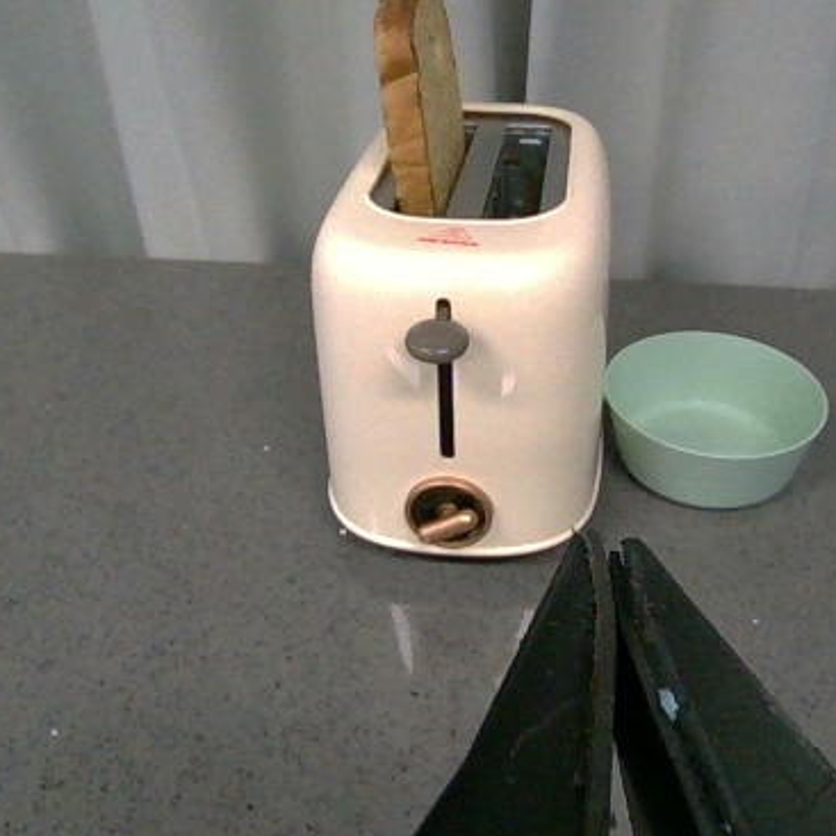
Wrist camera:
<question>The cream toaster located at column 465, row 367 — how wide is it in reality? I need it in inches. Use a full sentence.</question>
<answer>The true width of the cream toaster located at column 465, row 367 is 4.8 inches.</answer>
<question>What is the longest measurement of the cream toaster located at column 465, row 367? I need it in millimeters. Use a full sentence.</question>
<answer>In real life, the cream toaster located at column 465, row 367 is about 184 millimeters long.</answer>
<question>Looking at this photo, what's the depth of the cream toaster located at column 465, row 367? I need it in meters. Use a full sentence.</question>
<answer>Measured from the camera, the cream toaster located at column 465, row 367 is 0.363 meters away.</answer>
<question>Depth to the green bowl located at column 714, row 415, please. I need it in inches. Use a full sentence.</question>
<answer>The z-distance from the camera to the green bowl located at column 714, row 415 is 21.5 inches.</answer>
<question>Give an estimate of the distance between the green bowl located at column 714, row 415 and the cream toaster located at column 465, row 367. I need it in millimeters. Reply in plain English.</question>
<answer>Straight-line distance, the green bowl located at column 714, row 415 to the cream toaster located at column 465, row 367: 232 millimeters.</answer>
